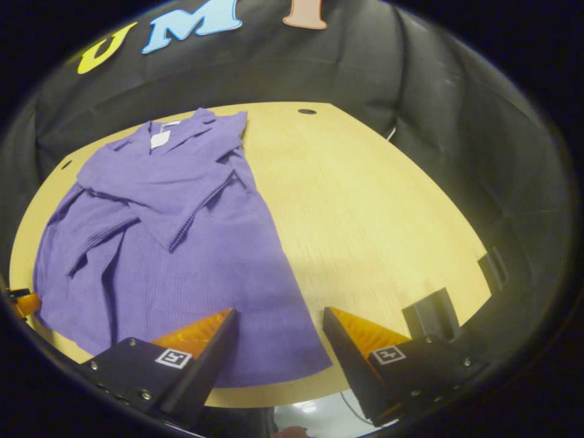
Using depth, how far is point column 431, row 271 from point column 159, row 269? Roughly is fine. Spell it out.
twelve inches

I need the actual distance from point column 219, row 289 to point column 218, row 367, not the on-screen one. Roughly is fine. Spell it out.
three inches

distance camera point column 159, row 269
Roughly is fine. Spell it out.
six inches

camera to point column 350, row 242 distance pls
Roughly is fine. Spell it out.
eight inches

